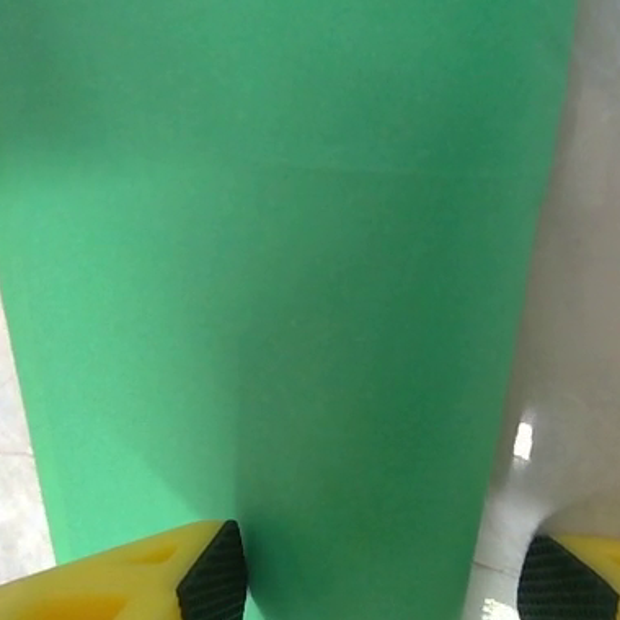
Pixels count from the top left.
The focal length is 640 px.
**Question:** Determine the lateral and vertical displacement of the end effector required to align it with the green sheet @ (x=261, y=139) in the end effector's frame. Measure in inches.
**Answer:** 0.7 inches left, 2.2 inches up

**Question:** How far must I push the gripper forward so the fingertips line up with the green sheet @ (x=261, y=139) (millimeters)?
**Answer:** Roughly 14 millimeters

